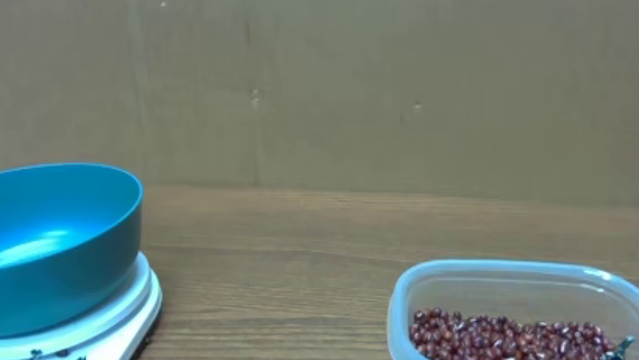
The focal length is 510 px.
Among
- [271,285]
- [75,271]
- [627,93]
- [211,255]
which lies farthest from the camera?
[627,93]

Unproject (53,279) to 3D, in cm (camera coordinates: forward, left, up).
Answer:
(31.3, 16.1, -6.1)

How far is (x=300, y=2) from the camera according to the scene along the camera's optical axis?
0.565m

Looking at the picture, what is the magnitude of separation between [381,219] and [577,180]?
24.2 cm

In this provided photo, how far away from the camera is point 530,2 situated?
52.6 cm

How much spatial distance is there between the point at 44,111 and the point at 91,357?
0.434 m

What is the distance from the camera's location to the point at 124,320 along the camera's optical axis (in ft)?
1.199

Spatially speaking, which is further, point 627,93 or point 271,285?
point 627,93

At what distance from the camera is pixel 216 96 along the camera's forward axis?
2.035 ft

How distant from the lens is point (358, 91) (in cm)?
59.0

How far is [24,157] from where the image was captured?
27.41 inches

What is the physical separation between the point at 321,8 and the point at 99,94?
0.973 ft

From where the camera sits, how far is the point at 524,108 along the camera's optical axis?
0.566m

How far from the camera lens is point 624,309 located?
0.992ft

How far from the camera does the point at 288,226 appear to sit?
550 millimetres

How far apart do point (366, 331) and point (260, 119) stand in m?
0.320

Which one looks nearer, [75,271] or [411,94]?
[75,271]

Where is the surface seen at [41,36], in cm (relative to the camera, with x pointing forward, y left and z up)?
(63.0, 33.2, 17.0)

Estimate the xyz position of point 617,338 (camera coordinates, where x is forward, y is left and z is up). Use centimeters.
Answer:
(30.7, -19.0, -10.1)

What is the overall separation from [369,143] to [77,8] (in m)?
0.373

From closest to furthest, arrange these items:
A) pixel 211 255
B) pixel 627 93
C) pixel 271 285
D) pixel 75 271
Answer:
pixel 75 271
pixel 271 285
pixel 211 255
pixel 627 93

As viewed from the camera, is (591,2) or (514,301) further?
(591,2)

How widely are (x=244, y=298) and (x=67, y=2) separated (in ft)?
1.375
